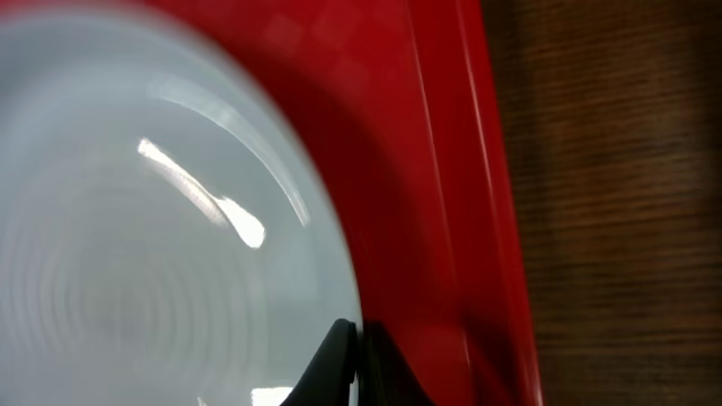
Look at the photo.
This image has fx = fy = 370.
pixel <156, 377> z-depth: 5 in
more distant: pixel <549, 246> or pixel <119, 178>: Pixel <119, 178>
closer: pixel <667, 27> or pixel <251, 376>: Pixel <667, 27>
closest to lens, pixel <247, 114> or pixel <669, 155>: Pixel <669, 155>
